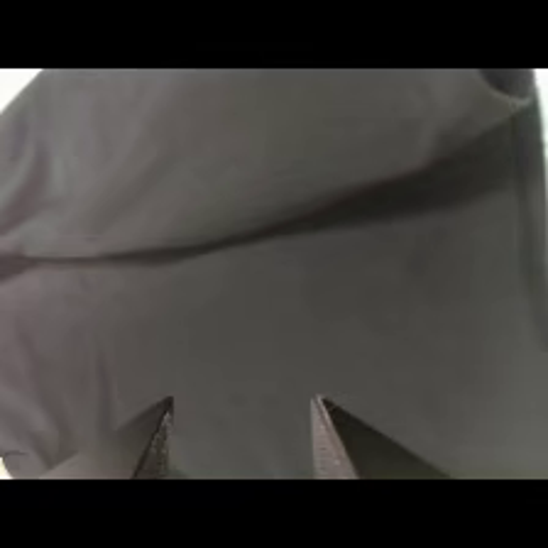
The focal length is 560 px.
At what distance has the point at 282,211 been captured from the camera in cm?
29.1

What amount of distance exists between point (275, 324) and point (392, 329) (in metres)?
0.073

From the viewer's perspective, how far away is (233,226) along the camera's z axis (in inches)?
12.53

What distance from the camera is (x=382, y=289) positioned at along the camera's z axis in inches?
10.11

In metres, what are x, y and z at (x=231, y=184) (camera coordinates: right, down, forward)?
(-0.004, -0.067, 0.314)

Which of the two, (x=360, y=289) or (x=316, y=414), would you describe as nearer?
(x=316, y=414)

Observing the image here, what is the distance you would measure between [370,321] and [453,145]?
8.6 centimetres

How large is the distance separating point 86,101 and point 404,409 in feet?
0.996

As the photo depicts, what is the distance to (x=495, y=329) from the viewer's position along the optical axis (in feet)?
0.731

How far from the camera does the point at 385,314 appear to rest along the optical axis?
0.846 ft

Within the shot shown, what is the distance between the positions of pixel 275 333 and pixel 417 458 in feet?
0.557

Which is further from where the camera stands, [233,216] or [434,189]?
[233,216]

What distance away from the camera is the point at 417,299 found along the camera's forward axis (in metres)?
0.245

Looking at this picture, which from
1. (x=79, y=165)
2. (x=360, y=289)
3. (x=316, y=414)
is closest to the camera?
(x=316, y=414)

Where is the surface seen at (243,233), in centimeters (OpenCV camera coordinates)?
(0.3, -4.0, 31.4)

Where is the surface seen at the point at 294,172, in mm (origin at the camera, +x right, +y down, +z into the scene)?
(28, -66, 280)

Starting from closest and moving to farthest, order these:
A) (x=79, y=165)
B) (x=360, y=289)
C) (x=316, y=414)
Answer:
(x=316, y=414) < (x=360, y=289) < (x=79, y=165)

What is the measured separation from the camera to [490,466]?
23.3cm

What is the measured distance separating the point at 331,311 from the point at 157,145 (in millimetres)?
161

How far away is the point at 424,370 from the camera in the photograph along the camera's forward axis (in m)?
0.249

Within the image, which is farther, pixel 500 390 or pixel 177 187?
pixel 177 187

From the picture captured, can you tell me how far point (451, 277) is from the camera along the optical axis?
9.13 inches

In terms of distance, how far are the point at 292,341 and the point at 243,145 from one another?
0.358 feet
